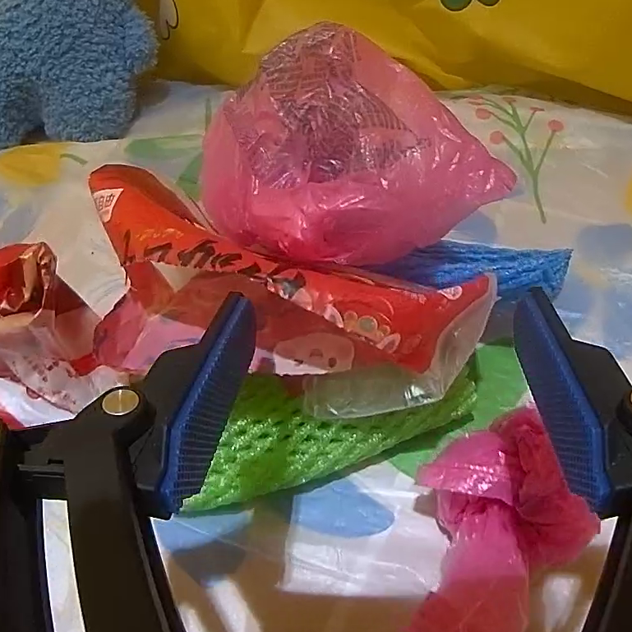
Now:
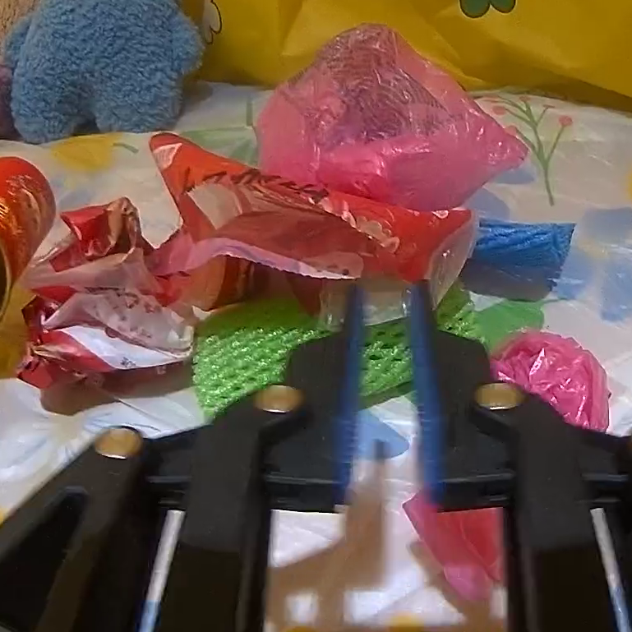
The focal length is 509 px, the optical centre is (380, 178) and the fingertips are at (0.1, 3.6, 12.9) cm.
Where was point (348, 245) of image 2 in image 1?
[309, 325]
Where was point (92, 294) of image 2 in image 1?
[8, 351]
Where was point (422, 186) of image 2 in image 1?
[377, 232]
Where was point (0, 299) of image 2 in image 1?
out of view
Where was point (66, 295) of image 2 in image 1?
out of view
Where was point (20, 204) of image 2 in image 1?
out of view
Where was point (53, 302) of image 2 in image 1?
out of view
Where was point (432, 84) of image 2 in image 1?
[399, 95]
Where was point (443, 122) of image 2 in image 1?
[405, 151]
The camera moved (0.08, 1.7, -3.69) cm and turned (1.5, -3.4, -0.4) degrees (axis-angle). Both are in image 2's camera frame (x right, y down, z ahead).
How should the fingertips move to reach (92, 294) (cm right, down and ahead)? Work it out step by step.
Same point in image 1: (8, 351)
Lens distortion: too large to triangulate
Estimated depth ≈ 18.5 cm
Right of the camera ≈ -12.1 cm
Down from the camera ≈ 4.9 cm
Offset = (right, down, depth) - fingertips = (-12.1, 4.9, 18.5) - (0.1, 3.6, 12.9) = (-12.2, 1.3, 5.6) cm
Would closing now pinch that exact spot? no
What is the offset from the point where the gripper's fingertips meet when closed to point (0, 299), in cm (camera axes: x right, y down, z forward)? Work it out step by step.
Same point in image 1: out of view, so can't triangulate
Estimated depth ≈ 18.7 cm
Right of the camera ≈ -18.1 cm
Down from the camera ≈ 5.8 cm
Offset = (right, down, depth) - fingertips = (-18.1, 5.8, 18.7) - (0.1, 3.6, 12.9) = (-18.2, 2.2, 5.8) cm
Would closing now pinch that exact spot? no
